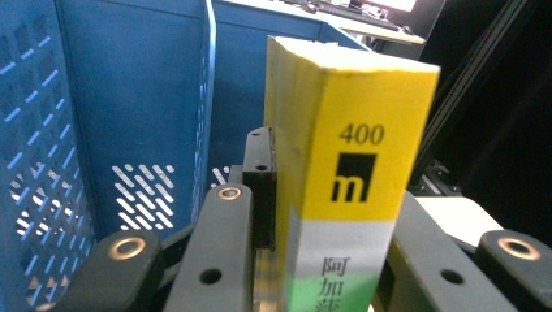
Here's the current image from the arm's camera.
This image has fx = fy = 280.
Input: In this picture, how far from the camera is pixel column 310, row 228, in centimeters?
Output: 5.4 cm
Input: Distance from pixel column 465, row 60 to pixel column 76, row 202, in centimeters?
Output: 159.0 cm
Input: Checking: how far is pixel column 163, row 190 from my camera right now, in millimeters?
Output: 259 mm
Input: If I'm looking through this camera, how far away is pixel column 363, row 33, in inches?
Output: 54.6 in
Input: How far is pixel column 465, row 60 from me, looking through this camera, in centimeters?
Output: 131.1 cm
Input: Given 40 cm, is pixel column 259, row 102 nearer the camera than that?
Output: yes
